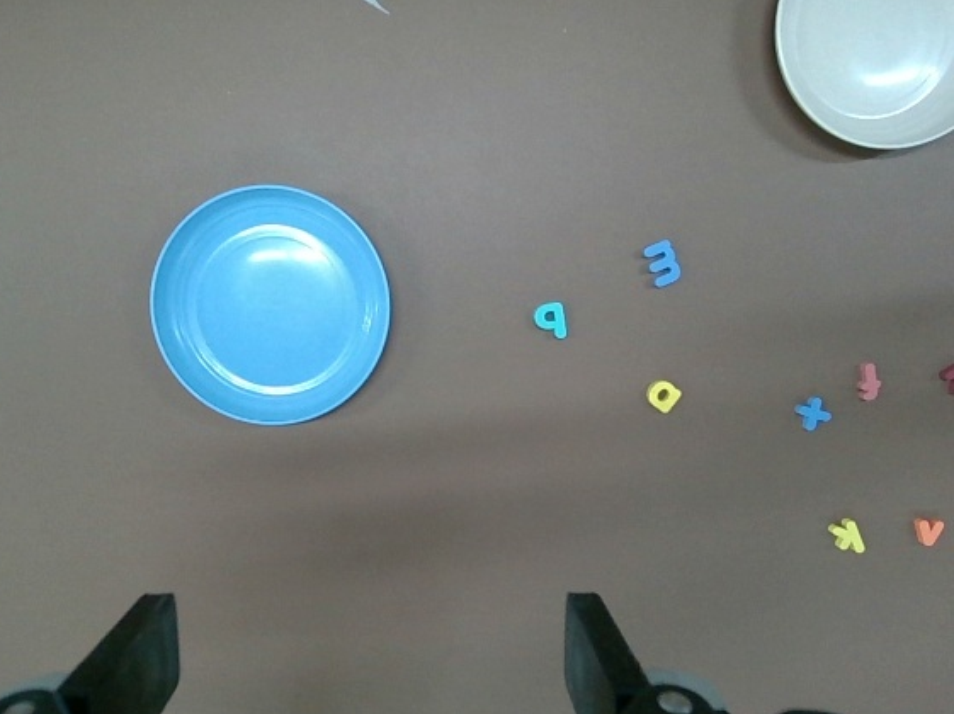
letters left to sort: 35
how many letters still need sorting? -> 35 letters
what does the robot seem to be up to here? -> probably picking up small letters and sorting them onto plates
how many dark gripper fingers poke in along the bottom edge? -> two
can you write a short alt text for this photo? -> small colourful foam-like letters and round plates lie on a plain brownish-grey surface, with dark gripper fingers at the bottom.
The blue plate @ (271, 305) — how wide is it in reality, in millimetres? Format: JSON -> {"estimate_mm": 198}
